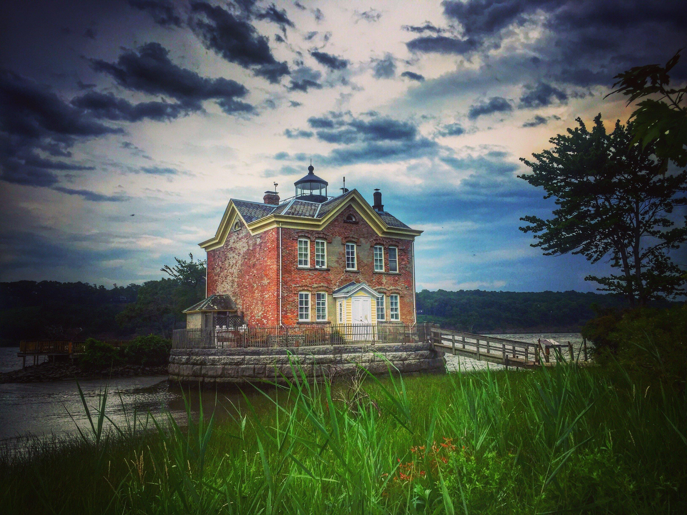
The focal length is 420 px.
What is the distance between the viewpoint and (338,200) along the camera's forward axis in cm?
2516

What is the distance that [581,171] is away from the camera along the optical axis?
1603cm

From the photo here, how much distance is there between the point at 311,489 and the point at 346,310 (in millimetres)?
21649

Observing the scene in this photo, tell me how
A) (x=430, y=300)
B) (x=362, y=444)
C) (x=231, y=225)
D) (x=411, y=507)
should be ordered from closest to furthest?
(x=411, y=507)
(x=362, y=444)
(x=231, y=225)
(x=430, y=300)

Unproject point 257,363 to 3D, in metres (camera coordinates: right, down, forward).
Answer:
(-3.74, 4.61, 18.25)

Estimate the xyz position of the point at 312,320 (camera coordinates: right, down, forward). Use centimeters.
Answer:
(-176, 350, 2345)

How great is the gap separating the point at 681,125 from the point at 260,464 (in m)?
4.57

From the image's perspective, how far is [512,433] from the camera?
11.0 ft

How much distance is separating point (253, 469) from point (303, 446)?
128cm

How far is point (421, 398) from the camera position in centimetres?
621

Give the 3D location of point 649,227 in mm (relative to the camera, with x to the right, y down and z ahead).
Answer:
(10788, -1042, 14766)

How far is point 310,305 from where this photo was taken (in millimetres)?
23656

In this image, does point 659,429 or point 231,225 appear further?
point 231,225

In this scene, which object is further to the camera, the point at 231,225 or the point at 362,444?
the point at 231,225

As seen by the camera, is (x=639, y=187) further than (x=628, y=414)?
Yes

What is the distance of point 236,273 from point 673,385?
24260mm

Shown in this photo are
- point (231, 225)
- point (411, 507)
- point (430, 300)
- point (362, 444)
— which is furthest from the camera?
point (430, 300)

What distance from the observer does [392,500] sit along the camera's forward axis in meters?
2.39

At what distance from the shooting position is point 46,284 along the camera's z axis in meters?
11.8

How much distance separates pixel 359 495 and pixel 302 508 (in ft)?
0.93

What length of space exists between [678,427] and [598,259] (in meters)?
16.3

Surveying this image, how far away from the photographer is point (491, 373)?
15.6 feet

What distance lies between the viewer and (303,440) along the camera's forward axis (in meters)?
2.14
